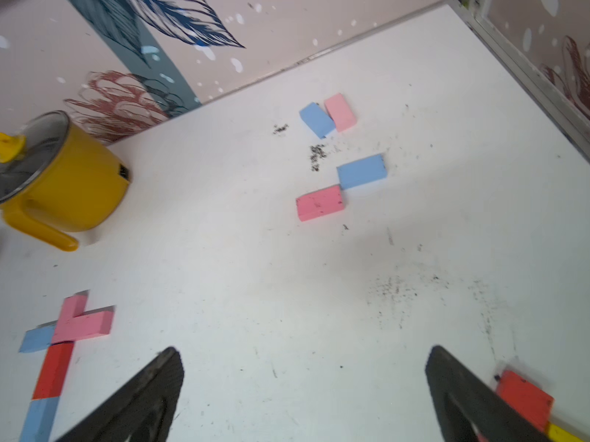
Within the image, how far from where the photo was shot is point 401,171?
0.320 m

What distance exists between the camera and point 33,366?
380 millimetres

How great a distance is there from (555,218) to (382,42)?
0.366 m

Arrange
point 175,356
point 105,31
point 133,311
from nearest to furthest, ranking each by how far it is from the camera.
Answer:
point 175,356 → point 133,311 → point 105,31

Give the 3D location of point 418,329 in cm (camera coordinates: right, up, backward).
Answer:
(12.3, -10.1, -24.4)

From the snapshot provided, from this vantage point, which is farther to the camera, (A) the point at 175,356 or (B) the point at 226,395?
(B) the point at 226,395

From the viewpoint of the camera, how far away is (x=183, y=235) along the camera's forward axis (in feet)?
1.293

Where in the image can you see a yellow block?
[561,434]

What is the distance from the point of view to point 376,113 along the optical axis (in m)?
0.372

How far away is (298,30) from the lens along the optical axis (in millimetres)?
474

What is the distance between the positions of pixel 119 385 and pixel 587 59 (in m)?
0.693

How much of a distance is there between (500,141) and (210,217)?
40.4 cm

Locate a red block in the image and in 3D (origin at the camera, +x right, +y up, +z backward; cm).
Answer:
(524,397), at (18.1, -13.0, -18.9)

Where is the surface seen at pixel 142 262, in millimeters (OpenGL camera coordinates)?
(-237, -61, -397)

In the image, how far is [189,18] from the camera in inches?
17.43

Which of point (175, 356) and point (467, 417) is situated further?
point (175, 356)

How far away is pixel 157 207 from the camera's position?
439 mm

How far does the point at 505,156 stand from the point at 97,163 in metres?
0.600

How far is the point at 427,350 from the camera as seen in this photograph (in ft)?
0.770
